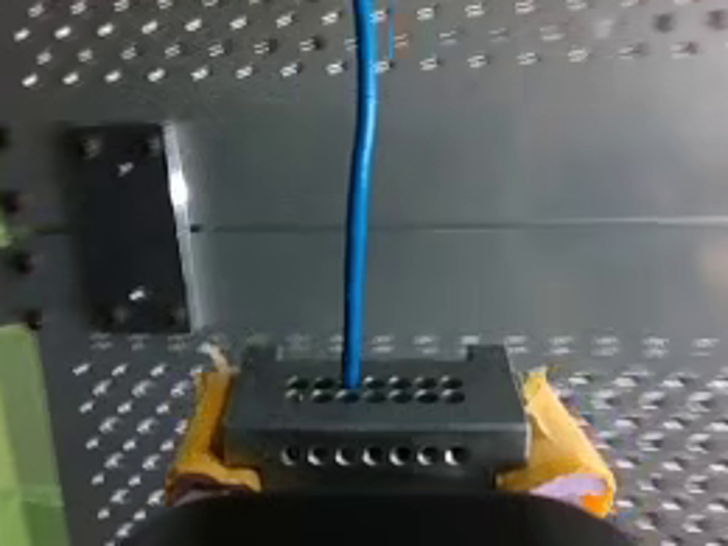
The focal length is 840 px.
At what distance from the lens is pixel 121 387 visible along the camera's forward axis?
1.365 ft

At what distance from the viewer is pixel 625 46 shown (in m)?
0.339

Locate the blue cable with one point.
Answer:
(365, 177)

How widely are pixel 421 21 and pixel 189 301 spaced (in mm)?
163

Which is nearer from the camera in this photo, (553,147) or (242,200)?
(553,147)

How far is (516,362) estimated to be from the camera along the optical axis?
1.248 feet

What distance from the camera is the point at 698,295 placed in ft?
1.180

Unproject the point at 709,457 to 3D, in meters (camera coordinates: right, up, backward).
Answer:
(0.154, -0.082, -0.377)

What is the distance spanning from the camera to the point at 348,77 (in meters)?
0.359

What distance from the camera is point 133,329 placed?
0.400m

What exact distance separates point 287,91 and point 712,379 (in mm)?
223

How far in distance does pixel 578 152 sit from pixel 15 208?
10.18 inches

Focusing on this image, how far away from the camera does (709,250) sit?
354 millimetres

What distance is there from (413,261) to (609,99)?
4.18 inches

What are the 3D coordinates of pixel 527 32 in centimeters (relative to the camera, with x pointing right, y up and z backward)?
(6.6, 9.7, -34.3)

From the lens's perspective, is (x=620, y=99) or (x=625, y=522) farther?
(x=625, y=522)

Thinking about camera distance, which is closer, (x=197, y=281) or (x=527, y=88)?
(x=527, y=88)

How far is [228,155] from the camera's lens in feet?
1.235
